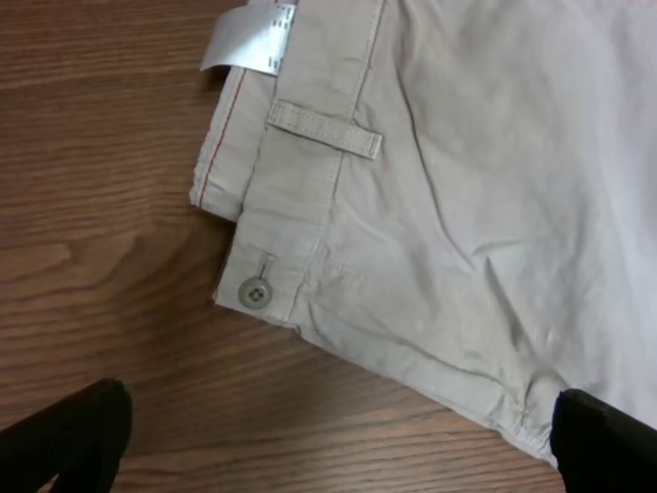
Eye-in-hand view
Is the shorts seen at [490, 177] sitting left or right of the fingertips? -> Right.
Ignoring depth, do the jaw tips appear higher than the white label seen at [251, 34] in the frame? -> No.
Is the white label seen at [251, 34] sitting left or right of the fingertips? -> Left.
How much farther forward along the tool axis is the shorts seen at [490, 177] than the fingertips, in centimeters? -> 18.1 centimeters.
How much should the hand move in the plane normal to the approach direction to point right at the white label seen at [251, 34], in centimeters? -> Left 5.0 centimeters; up 7.0 centimeters.
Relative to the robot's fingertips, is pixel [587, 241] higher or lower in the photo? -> Higher.
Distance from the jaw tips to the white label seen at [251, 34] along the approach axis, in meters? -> 0.194 meters.
